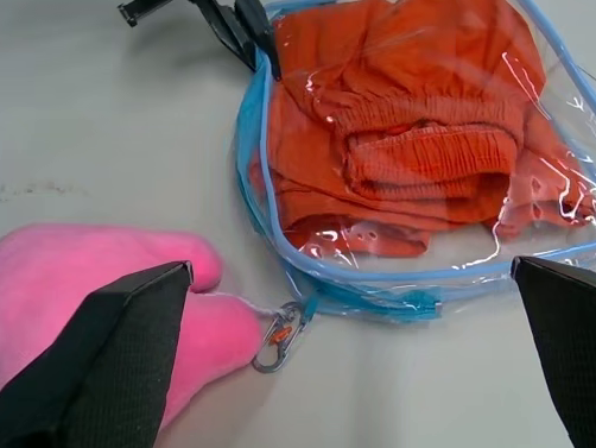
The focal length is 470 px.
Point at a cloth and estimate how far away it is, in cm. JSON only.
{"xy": [411, 131], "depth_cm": 25.1}
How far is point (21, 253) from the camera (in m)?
0.162
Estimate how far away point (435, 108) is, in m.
0.259
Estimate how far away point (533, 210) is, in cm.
25.7
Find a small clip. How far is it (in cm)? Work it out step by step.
Location: (290, 323)
Endpoints: (261, 373), (301, 304)
Span in pixels = √((301 - 261)² + (373 - 304)²) = 80 px
Actual span ≈ 3.7 cm
Depth = focal length × actual span / span in pixels = 470 × 3.7 / 80 = 21.7 cm
